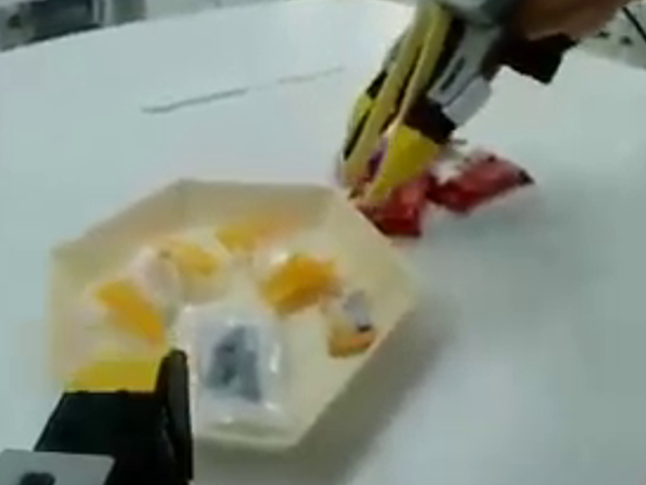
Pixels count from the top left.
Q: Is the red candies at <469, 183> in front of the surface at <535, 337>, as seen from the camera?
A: no
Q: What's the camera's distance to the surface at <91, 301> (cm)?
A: approx. 28.2 cm
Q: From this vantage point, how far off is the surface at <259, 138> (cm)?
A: approx. 48.9 cm
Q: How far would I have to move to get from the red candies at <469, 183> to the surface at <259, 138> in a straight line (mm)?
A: approx. 217 mm
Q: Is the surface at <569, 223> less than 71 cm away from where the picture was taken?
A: yes
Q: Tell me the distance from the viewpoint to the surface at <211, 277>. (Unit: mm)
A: approx. 295 mm
